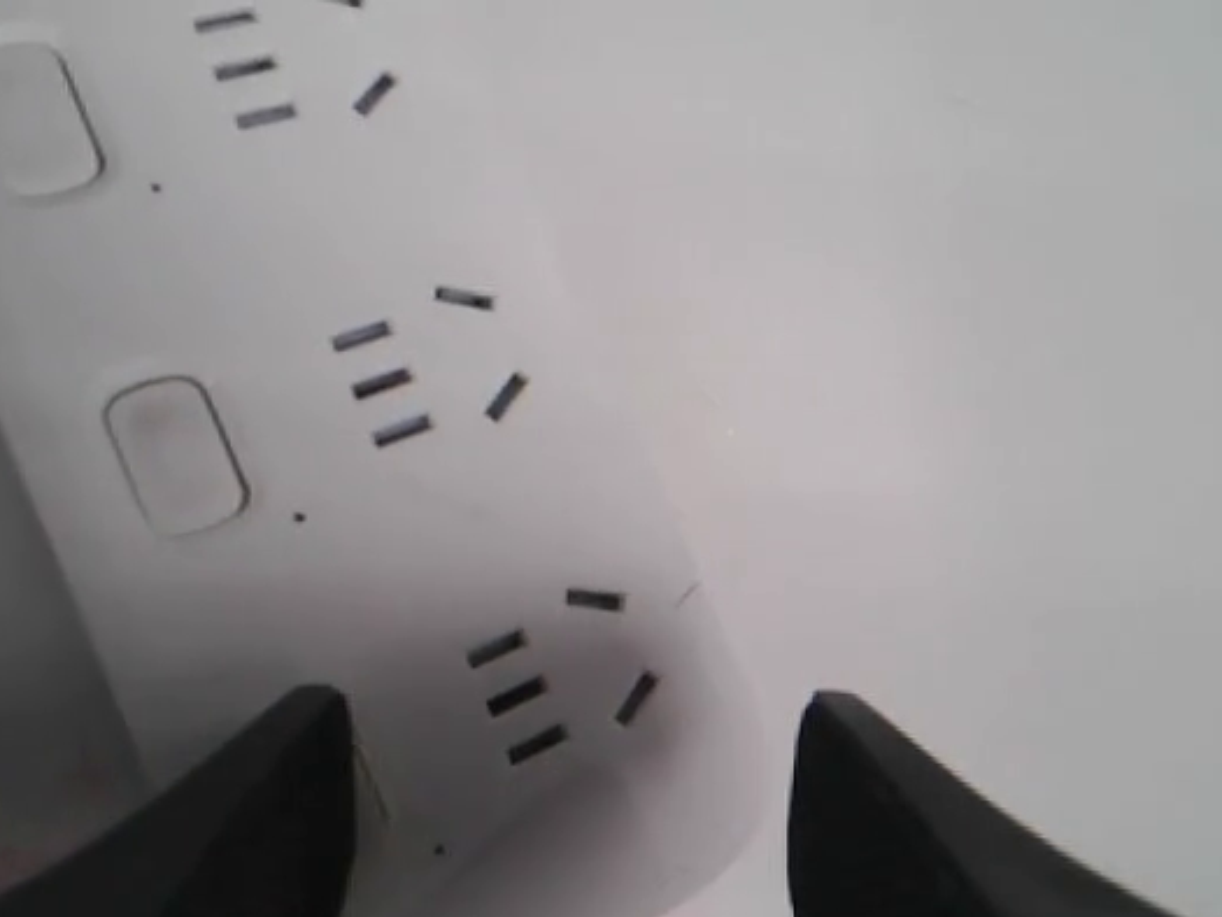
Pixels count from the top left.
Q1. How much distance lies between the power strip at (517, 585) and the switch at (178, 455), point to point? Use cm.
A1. 4.3 centimeters

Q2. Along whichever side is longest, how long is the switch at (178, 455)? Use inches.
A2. 0.7 inches

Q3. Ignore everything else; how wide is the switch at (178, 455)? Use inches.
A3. 0.4 inches

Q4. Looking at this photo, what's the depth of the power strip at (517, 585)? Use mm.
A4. 143 millimeters

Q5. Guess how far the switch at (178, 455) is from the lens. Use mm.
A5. 132 millimeters

